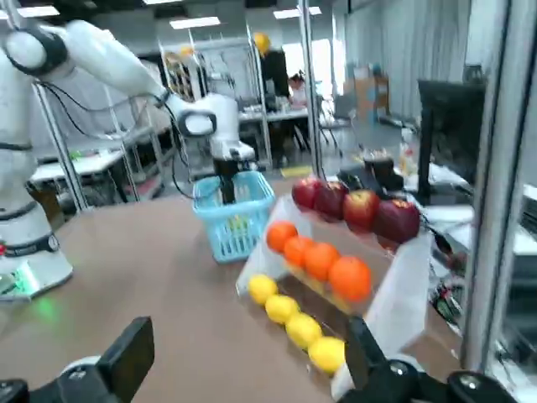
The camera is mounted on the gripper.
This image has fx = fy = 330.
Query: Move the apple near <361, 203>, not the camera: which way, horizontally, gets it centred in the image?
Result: left
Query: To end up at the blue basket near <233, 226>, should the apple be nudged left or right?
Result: left
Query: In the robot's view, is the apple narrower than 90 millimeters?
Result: yes
